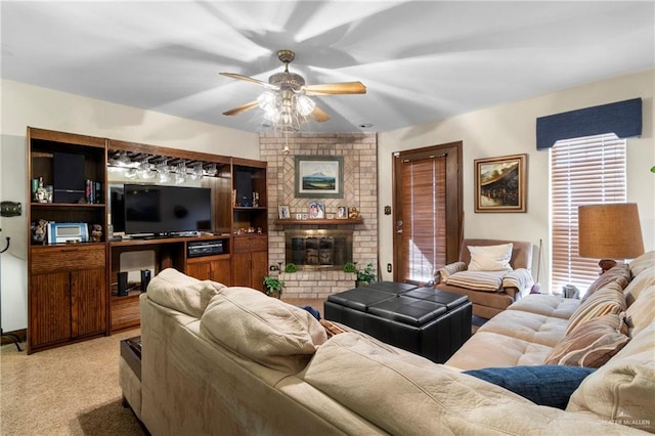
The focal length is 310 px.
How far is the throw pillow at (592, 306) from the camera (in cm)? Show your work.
Edge pixels: (566, 329), (626, 305)
True size: about 32.5 cm
Size in the image = sqrt((626 - 566)^2 + (329 - 305)^2) = 65 px
Depth = focal length * true size / size in the image = 310 * 32.5 / 65 = 155.0 cm
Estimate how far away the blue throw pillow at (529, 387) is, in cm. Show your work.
Edge pixels: (463, 372), (581, 382)
True size: about 31.6 cm
Size in the image = sqrt((581 - 463)^2 + (382 - 372)^2) = 118 px
Depth = focal length * true size / size in the image = 310 * 31.6 / 118 = 83.0 cm
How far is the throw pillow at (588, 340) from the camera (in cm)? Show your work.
Edge pixels: (550, 364), (623, 313)
True size: about 33.5 cm
Size in the image = sqrt((623 - 550)^2 + (364 - 313)^2) = 89 px
Depth = focal length * true size / size in the image = 310 * 33.5 / 89 = 116.7 cm
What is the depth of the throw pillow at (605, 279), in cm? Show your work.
Edge pixels: (581, 301), (630, 269)
True size: about 39.4 cm
Size in the image = sqrt((630 - 581)^2 + (301 - 269)^2) = 59 px
Depth = focal length * true size / size in the image = 310 * 39.4 / 59 = 207.0 cm
